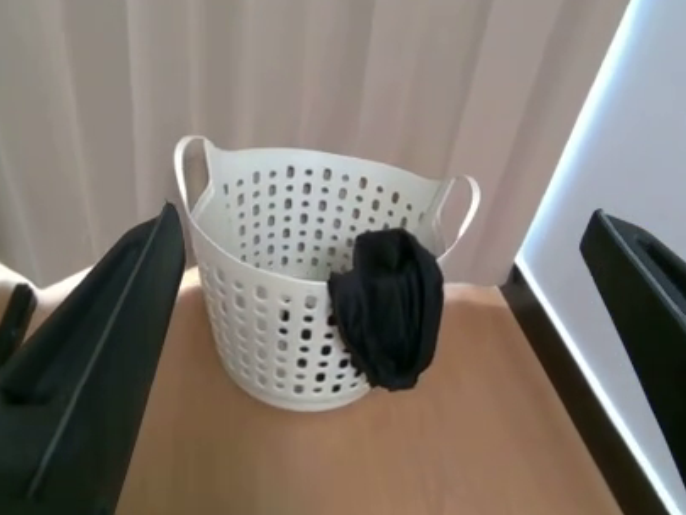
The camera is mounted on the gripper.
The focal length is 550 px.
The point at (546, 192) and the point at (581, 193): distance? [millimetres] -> 111 millimetres
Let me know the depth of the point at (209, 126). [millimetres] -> 961 millimetres
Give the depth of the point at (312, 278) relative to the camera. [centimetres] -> 116.0 centimetres
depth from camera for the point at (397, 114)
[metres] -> 0.978 metres
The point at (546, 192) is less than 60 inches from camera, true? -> yes
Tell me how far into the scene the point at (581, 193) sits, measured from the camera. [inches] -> 39.7 inches
